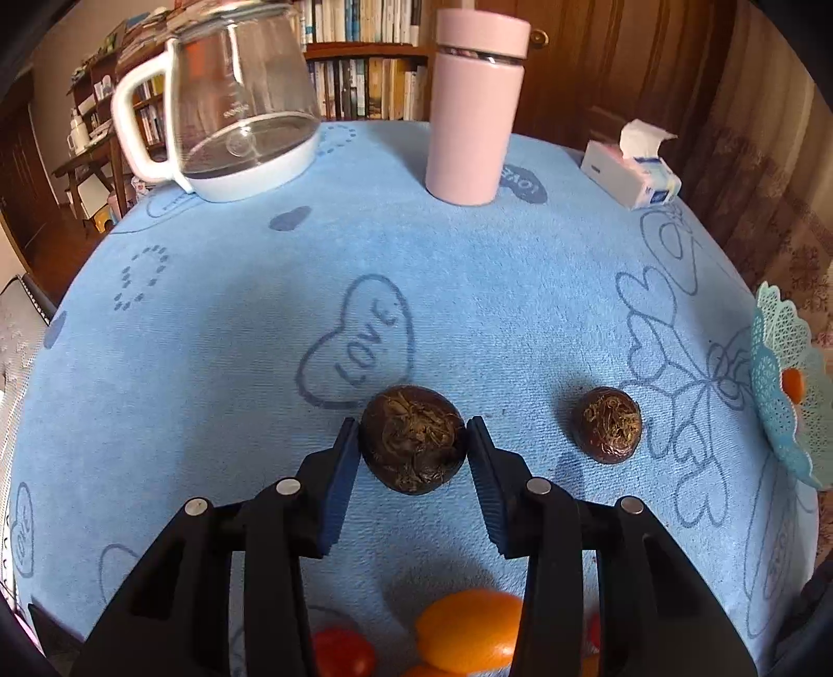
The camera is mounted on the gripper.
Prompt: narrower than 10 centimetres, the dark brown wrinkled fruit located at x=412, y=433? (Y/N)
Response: Y

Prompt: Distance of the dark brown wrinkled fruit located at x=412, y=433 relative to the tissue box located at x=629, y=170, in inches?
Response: They're about 14.1 inches apart.

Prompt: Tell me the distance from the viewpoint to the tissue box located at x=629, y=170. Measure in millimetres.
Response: The depth is 256 millimetres.

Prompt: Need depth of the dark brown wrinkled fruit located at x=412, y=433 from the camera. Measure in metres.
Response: Somewhere near 0.106 metres.

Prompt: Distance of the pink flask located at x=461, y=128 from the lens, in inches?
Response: Roughly 7.5 inches from the viewpoint.

